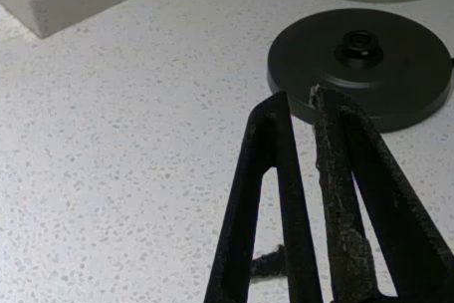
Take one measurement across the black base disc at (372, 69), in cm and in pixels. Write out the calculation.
Physical size ~ 13.7 cm
Endpoints: (268, 55), (450, 80)
Apparent size = sqrt((450 - 268)**2 + (80 - 55)**2) = 184 px
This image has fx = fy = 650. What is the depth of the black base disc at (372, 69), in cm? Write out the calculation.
Depth = focal length * physical size / apparent size = 650 * 13.7 / 184 = 48.4 cm
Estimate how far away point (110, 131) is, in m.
0.468
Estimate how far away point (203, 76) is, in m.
0.508
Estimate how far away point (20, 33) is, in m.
0.565
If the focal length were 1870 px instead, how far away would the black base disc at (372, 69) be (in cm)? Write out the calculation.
Depth = focal length * physical size / apparent size = 1870 * 13.7 / 184 = 139.2 cm
